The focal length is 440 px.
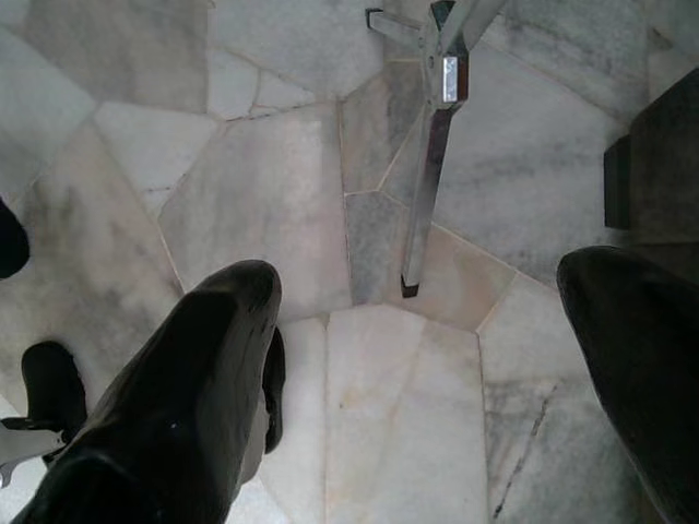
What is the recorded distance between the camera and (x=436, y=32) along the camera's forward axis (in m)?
0.322

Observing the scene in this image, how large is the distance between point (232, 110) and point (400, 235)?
1.002ft

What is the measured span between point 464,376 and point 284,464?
30.0 centimetres

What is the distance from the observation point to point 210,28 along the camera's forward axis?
0.636 metres

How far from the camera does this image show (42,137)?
637 millimetres

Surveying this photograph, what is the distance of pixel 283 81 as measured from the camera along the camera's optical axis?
0.642m

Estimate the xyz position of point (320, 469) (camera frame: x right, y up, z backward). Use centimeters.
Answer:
(-4.7, -32.0, -65.6)

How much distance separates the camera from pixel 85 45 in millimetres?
636

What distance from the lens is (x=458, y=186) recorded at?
26.14 inches

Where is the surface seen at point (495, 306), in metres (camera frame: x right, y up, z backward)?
(0.218, -0.076, -0.670)

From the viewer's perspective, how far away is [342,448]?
658 mm

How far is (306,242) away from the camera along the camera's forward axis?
0.649m

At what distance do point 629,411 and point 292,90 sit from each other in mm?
644

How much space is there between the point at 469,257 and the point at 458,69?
384 mm

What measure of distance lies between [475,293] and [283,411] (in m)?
0.337

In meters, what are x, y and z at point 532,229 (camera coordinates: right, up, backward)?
(0.275, 0.040, -0.672)

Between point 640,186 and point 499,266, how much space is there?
0.211 m

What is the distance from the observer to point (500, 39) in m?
0.665
